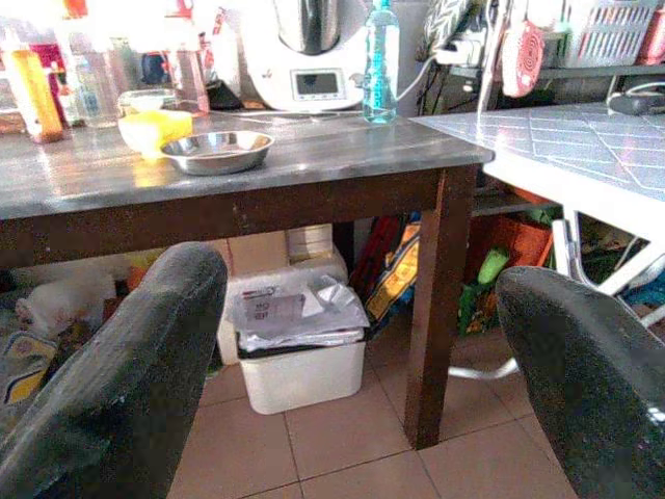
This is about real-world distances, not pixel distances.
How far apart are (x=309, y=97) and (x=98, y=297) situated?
0.796 m

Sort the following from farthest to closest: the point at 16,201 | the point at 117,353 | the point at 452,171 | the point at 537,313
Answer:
the point at 452,171, the point at 16,201, the point at 537,313, the point at 117,353

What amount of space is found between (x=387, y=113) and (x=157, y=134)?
45.2 cm

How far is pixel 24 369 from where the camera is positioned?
0.997 metres

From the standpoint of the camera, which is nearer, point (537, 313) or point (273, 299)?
point (537, 313)

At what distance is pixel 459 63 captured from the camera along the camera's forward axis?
1.050 meters

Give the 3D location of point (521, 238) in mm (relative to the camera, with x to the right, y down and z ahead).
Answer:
(518, -30, 1188)

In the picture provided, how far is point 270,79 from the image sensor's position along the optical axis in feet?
3.051

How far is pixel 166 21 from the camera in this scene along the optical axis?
0.896 metres

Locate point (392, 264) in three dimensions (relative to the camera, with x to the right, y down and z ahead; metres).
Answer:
(0.144, 0.040, 1.105)

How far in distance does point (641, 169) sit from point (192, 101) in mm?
898

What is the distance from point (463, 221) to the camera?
2.370 feet

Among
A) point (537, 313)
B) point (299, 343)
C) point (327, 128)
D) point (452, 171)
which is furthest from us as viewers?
point (299, 343)

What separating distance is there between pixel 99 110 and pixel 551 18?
107.0cm

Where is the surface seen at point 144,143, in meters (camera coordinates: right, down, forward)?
(-0.287, -0.157, 0.628)

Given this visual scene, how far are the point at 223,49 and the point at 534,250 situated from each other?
981 millimetres

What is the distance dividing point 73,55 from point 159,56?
224 mm

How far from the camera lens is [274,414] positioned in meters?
1.107

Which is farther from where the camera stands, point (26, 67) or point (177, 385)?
point (26, 67)

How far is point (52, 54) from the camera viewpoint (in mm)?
890

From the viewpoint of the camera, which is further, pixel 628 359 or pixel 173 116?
pixel 173 116

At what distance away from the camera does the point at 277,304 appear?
42.83 inches

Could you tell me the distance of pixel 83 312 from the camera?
112.1 centimetres
